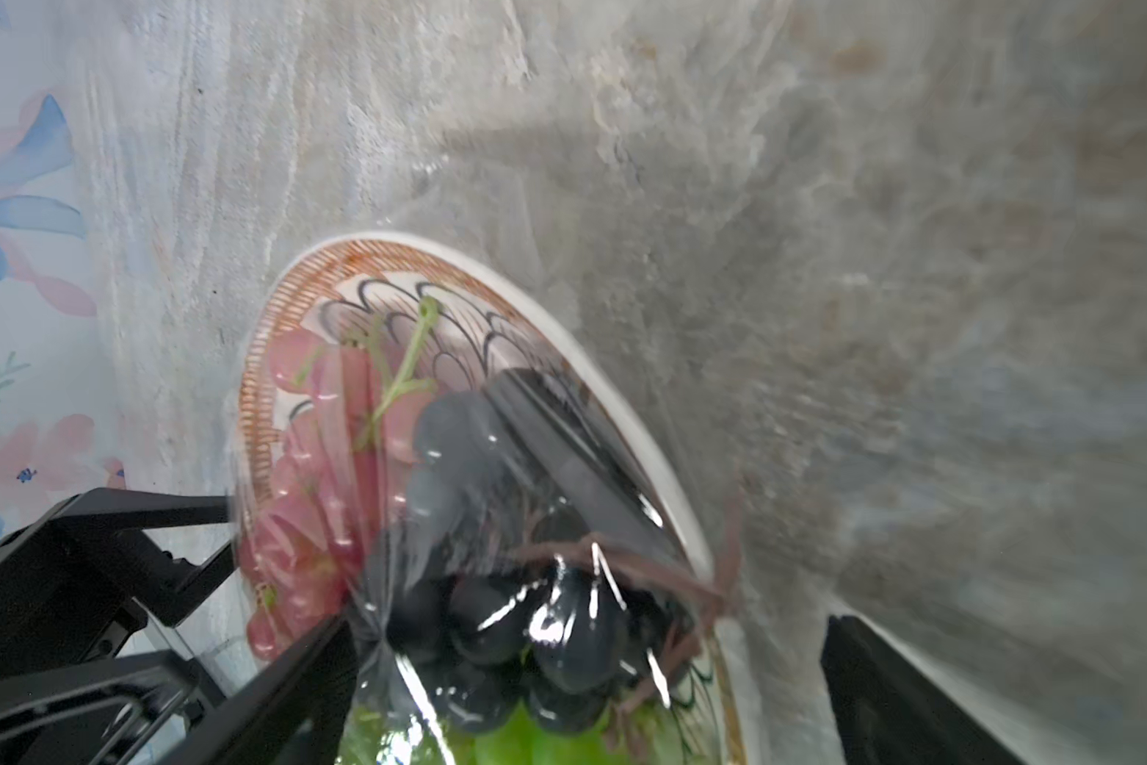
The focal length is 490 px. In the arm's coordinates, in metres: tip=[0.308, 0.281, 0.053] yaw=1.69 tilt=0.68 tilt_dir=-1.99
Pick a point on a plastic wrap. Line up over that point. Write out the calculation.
Plastic wrap: at (504, 665)
Spot straight below the gripper: (602, 642)
Error right in the image ≈ -0.022 m
Error up in the image ≈ -0.012 m
Image right, in the arm's axes = (cos(yaw), sin(yaw)) = (cos(1.69), sin(1.69)) = (-0.119, 0.993)
Image up, in the arm's axes = (-sin(yaw), cos(yaw)) = (-0.993, -0.119)
Move = error right * image right + error up * image up = -0.022 * (-0.119, 0.993) + (-0.012) * (-0.993, -0.119) = (0.015, -0.020) m
Target = tip + move = (0.308, 0.281) + (0.015, -0.020) = (0.323, 0.261) m
Length of the move = sqrt(0.015^2 + (-0.020)^2) = 0.025 m
Lined up already (within 0.02 m)? 0.025 >= 0.02, so no
